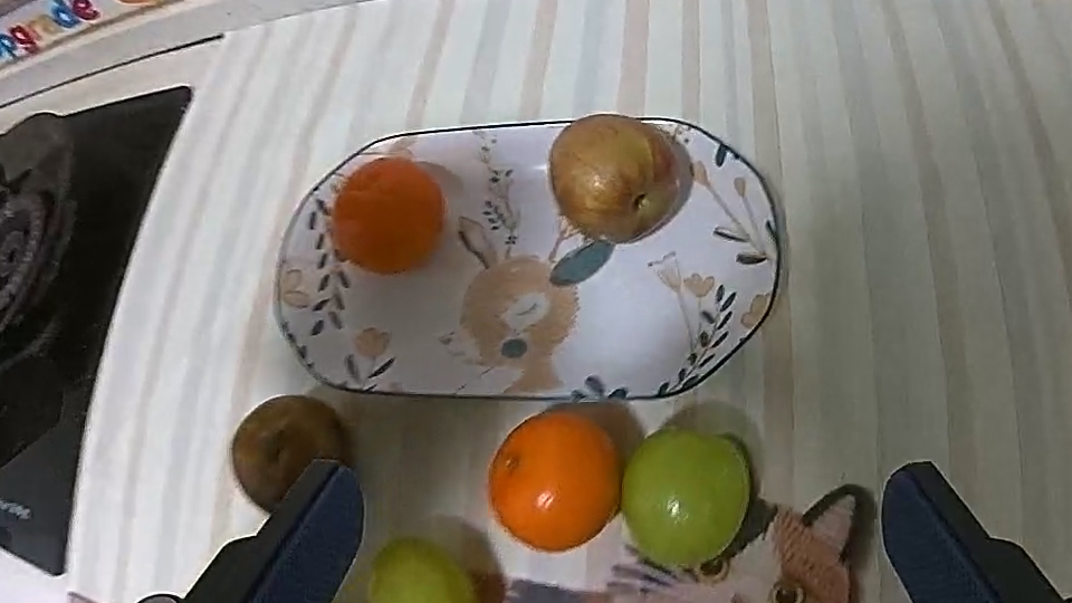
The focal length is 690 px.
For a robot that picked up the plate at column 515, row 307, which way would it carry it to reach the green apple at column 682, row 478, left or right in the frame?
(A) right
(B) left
A
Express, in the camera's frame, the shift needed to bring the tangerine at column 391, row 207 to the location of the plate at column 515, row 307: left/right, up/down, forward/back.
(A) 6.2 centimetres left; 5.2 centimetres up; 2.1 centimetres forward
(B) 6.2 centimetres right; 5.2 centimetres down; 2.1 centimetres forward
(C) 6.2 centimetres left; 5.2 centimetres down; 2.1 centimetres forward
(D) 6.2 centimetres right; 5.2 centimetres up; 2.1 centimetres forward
B
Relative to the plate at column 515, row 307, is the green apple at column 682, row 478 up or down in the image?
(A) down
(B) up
A
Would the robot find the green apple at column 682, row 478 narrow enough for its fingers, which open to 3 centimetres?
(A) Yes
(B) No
B
